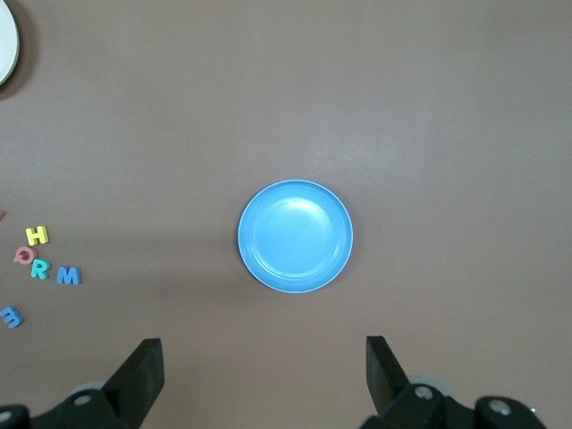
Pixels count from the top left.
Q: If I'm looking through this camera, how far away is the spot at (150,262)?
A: about 0.625m
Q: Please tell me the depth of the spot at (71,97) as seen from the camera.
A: about 0.602m
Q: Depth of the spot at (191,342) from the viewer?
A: about 0.638m
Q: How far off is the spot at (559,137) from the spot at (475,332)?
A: about 0.378m
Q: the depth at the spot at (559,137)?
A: about 0.603m
